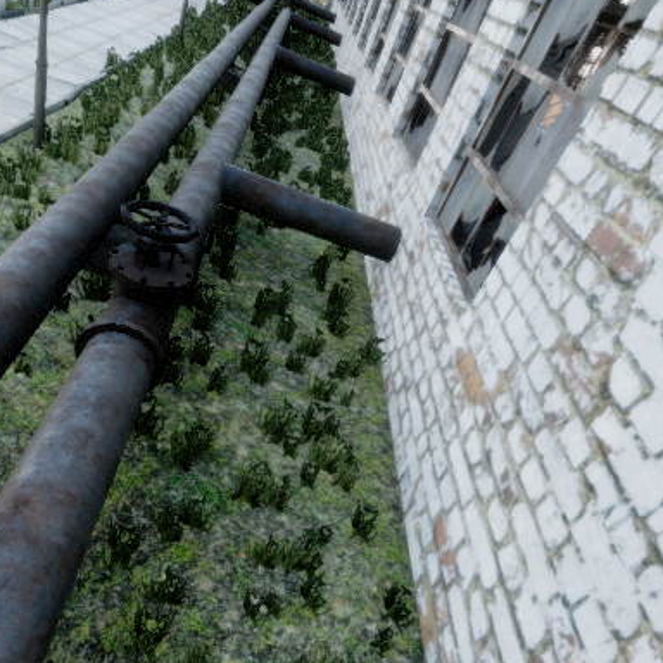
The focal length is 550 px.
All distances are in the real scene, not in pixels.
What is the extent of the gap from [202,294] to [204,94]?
6.22 m

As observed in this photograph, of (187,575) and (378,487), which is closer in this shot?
(187,575)

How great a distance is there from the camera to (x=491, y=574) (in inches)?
157

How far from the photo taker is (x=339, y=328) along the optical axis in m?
8.31

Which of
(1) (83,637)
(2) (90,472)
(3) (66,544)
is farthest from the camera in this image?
(1) (83,637)

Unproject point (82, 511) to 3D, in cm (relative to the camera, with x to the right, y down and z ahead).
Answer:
(-148, 108, 309)

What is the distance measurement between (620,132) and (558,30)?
4.24m

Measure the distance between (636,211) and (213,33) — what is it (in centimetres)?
2193

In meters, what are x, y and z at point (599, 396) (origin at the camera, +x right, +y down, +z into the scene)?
(1.74, 0.45, 3.64)

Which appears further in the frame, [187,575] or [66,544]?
[187,575]

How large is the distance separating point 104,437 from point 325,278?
6.05 metres

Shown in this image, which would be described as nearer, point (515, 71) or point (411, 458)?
point (411, 458)

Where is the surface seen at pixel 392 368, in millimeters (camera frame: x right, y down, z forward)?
(833, 560, 7635)

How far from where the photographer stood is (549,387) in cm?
418

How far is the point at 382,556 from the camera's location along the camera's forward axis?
204 inches

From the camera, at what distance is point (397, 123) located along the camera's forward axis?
12270 mm

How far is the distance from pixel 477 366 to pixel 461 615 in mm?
2278

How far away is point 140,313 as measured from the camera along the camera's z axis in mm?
4803

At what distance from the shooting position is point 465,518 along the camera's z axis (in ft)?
15.1

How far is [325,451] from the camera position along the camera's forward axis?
5.63 meters

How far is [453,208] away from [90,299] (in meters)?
5.56

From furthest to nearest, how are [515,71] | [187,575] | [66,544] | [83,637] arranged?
[515,71], [187,575], [83,637], [66,544]

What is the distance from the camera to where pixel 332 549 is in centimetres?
502
